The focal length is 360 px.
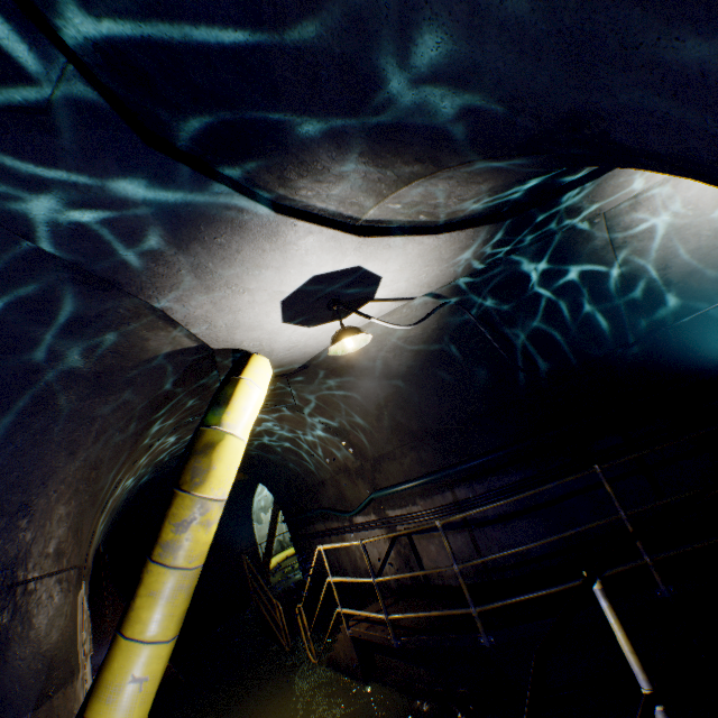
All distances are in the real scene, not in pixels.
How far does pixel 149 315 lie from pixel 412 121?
2.46 metres

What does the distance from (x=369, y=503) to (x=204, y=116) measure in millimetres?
6828

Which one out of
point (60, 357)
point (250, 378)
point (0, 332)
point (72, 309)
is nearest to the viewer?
point (0, 332)

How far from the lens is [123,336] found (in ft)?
9.57

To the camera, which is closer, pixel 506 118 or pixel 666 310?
pixel 506 118

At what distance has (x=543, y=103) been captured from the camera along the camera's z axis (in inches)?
48.8

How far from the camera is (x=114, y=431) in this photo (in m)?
3.62

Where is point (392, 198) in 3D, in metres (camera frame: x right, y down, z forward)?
(0.24, -1.15, 2.57)

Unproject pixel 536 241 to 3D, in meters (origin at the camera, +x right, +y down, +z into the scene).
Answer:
(2.05, -1.35, 4.15)

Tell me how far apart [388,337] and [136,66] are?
396 cm

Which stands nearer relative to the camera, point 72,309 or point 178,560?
point 72,309

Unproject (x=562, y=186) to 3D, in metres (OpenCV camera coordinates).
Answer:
(1.93, -1.64, 3.41)

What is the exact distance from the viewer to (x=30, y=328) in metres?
2.32

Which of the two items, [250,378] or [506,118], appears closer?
[506,118]

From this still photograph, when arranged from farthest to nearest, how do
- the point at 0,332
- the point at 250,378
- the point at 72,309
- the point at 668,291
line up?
the point at 668,291 → the point at 250,378 → the point at 72,309 → the point at 0,332

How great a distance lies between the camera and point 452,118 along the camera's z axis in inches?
59.5

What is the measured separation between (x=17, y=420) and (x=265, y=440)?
598 centimetres

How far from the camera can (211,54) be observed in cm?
139

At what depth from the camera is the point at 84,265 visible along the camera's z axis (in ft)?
7.00

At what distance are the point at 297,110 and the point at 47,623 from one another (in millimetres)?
4300

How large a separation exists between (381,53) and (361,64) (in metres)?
0.10

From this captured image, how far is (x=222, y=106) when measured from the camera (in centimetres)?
162

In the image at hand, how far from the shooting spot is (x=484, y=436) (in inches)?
216
